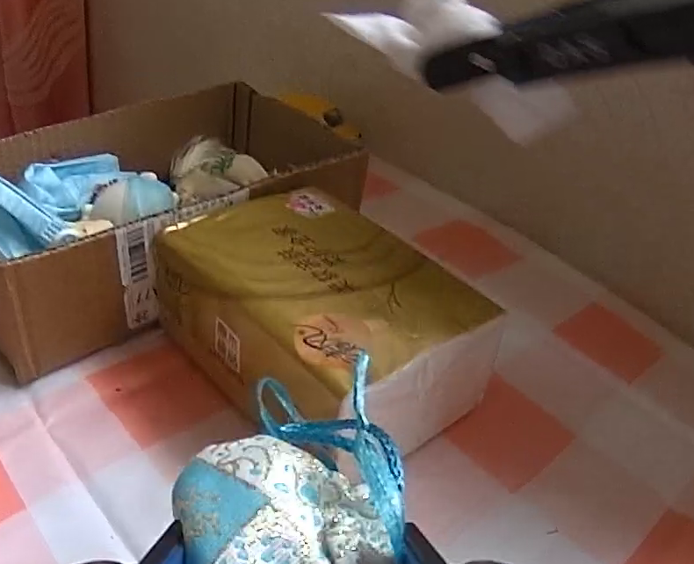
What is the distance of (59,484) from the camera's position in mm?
238

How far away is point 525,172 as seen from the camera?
1.465 ft

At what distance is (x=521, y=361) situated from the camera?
0.338 meters

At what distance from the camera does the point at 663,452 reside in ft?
0.957

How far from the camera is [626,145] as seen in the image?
0.384 metres

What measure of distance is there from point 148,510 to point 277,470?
12.8cm

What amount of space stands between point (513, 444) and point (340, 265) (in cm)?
11.3

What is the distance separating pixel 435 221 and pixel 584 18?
0.276m

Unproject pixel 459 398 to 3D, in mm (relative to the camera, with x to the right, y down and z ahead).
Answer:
(50, 50, 281)

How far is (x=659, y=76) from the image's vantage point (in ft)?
1.154

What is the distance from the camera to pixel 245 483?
5.17 inches

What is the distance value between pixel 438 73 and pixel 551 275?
0.222m

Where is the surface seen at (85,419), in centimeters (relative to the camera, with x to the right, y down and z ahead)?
(-11.6, 5.9, 26.9)

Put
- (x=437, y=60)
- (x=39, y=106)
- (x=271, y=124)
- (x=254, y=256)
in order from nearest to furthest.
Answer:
(x=437, y=60) < (x=254, y=256) < (x=271, y=124) < (x=39, y=106)

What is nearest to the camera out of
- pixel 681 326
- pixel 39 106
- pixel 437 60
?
pixel 437 60

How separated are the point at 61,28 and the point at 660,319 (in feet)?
2.653

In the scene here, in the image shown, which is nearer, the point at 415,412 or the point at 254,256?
the point at 415,412

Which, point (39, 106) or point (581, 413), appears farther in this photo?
point (39, 106)

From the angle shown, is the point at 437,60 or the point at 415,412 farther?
the point at 415,412

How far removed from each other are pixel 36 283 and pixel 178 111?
205 millimetres

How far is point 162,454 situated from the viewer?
10.22 inches

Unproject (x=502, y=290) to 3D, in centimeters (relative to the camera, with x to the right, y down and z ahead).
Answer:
(9.4, 0.4, 39.0)

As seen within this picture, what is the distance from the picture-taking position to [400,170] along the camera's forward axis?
0.519m
